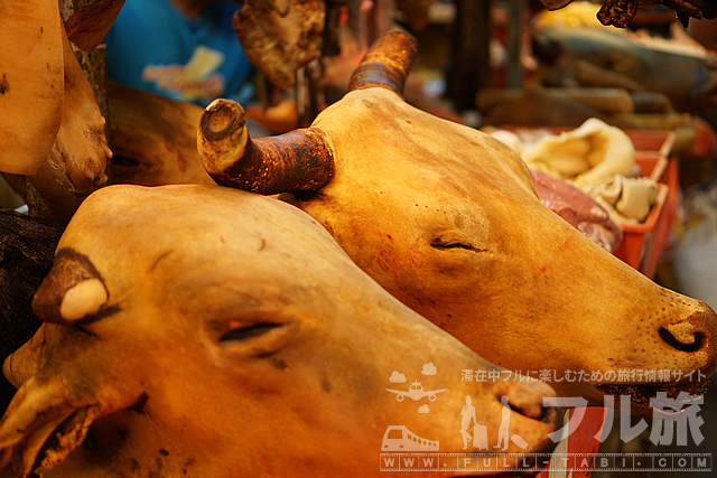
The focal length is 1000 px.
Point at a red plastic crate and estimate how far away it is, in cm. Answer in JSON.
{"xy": [664, 208], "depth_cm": 179.1}
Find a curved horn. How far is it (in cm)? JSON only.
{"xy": [261, 153], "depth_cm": 84.7}
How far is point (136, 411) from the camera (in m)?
0.79
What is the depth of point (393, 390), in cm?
75.3
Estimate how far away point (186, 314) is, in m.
0.74
